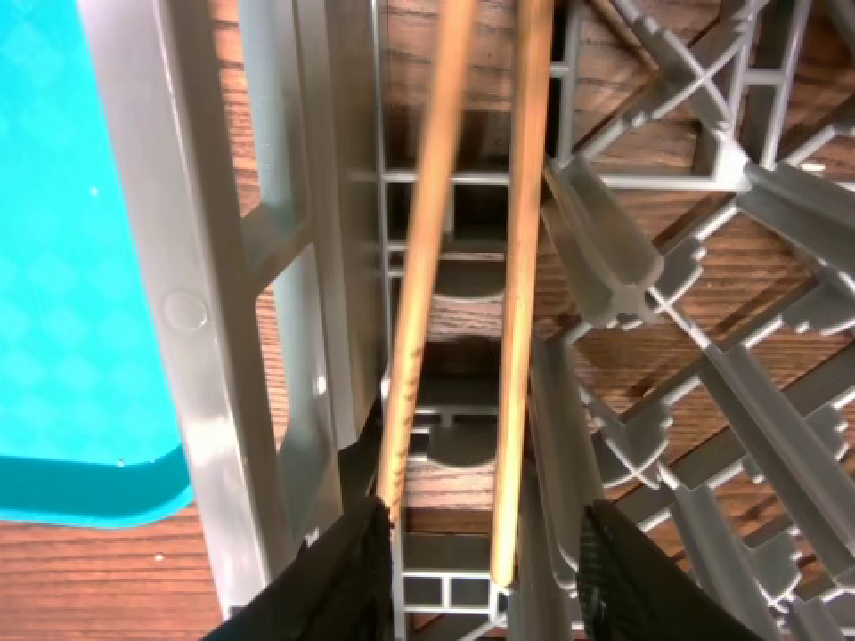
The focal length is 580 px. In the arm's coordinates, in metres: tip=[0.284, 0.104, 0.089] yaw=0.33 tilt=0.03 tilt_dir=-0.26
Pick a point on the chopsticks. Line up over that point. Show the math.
Chopsticks: at (524, 267)
Spot straight below the gripper: (478, 306)
Error right in the image: about 0.012 m
Error up in the image: about 0.021 m
Image right, in the arm's axes = (cos(yaw), sin(yaw)) = (cos(0.33), sin(0.33)) = (0.946, 0.324)
Image up, in the arm's axes = (-sin(yaw), cos(yaw)) = (-0.324, 0.946)
Move = error right * image right + error up * image up = 0.012 * (0.946, 0.324) + 0.021 * (-0.324, 0.946) = (0.005, 0.024) m
New position = tip + move = (0.284, 0.104) + (0.005, 0.024) = (0.289, 0.128) m
Length of the move = sqrt(0.005^2 + 0.024^2) = 0.025 m
Lined up before moving (within 0.02 m)? 0.025 >= 0.02, so no
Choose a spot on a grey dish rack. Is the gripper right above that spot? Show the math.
Grey dish rack: at (257, 267)
Spot straight below the gripper: (478, 306)
Error right in the image: about -0.032 m
Error up in the image: about 0.043 m
Image right, in the arm's axes = (cos(yaw), sin(yaw)) = (cos(0.33), sin(0.33)) = (0.946, 0.324)
Image up, in the arm's axes = (-sin(yaw), cos(yaw)) = (-0.324, 0.946)
Move = error right * image right + error up * image up = -0.032 * (0.946, 0.324) + 0.043 * (-0.324, 0.946) = (-0.044, 0.030) m
New position = tip + move = (0.284, 0.104) + (-0.044, 0.030) = (0.240, 0.134) m
Length of the move = sqrt((-0.044)^2 + 0.030^2) = 0.053 m
Lined up (within 0.02 m)? 0.053 >= 0.02, so no
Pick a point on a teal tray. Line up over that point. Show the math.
Teal tray: at (25, 267)
Spot straight below the gripper: (478, 306)
Error right in the image: about -0.137 m
Error up in the image: about 0.011 m
Image right, in the arm's axes = (cos(yaw), sin(yaw)) = (cos(0.33), sin(0.33)) = (0.946, 0.324)
Image up, in the arm's axes = (-sin(yaw), cos(yaw)) = (-0.324, 0.946)
Move = error right * image right + error up * image up = -0.137 * (0.946, 0.324) + 0.011 * (-0.324, 0.946) = (-0.133, -0.034) m
New position = tip + move = (0.284, 0.104) + (-0.133, -0.034) = (0.151, 0.070) m
Length of the move = sqrt((-0.133)^2 + (-0.034)^2) = 0.137 m
Lined up before moving (within 0.02 m)? 0.137 >= 0.02, so no
